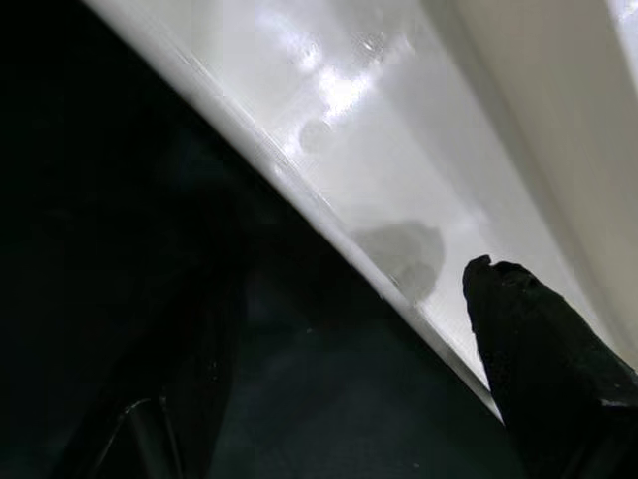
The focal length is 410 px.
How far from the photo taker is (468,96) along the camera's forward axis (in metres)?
0.134

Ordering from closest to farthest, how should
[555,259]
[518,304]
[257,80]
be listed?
[518,304]
[257,80]
[555,259]

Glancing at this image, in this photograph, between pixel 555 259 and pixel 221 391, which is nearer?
pixel 221 391

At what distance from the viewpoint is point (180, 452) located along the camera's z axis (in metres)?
0.063

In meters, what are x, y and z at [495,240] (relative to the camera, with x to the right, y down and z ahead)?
(0.068, 0.003, 0.153)

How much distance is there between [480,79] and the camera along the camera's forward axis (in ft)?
0.440

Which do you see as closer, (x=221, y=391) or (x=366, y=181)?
(x=221, y=391)

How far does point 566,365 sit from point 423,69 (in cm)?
9.6

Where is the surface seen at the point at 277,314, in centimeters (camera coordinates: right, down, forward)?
(-1.2, 2.3, 11.3)

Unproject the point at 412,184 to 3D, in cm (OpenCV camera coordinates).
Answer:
(3.1, -1.7, 13.4)

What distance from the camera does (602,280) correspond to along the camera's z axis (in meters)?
0.169

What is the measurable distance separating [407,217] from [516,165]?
0.050 meters

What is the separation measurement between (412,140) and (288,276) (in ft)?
0.199

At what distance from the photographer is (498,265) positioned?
0.096 meters

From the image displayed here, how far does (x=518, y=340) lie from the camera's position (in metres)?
0.075

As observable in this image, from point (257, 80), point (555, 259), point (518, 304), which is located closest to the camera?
point (518, 304)

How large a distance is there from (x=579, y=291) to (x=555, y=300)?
0.122 m

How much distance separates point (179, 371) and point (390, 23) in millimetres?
110

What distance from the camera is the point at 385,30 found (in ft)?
0.391

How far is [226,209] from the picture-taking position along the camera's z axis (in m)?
0.102

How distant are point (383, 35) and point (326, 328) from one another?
0.089m

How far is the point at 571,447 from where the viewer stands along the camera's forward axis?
0.064m

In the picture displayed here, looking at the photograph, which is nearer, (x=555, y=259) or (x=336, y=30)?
(x=336, y=30)
